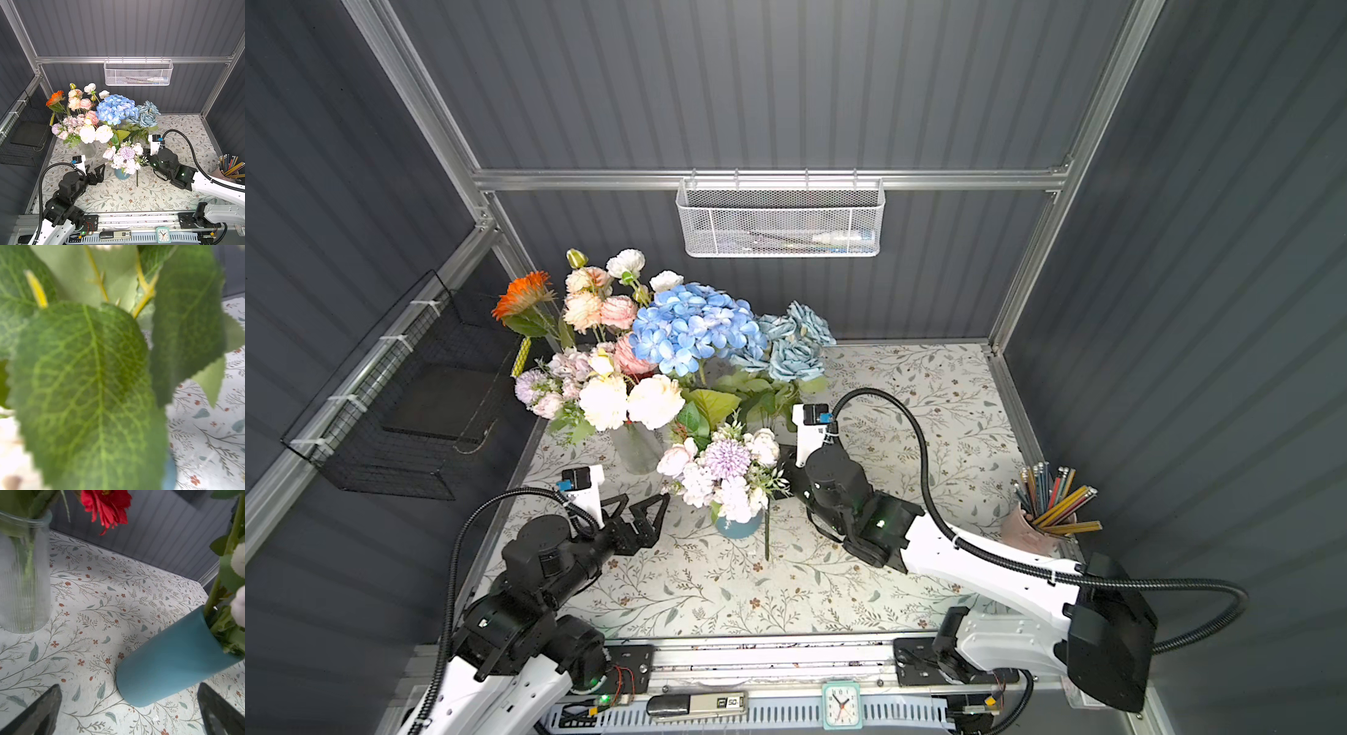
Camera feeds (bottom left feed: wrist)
move to the green stem located at 215,591 in tool frame: 10 cm right, 4 cm up, 9 cm forward
the red flower located at 106,504 gripper-relative location: 2 cm left, 11 cm up, 10 cm forward
fingertip plane to the blue vase located at 170,657: 7 cm
lateral correction for the blue vase located at 170,657: right
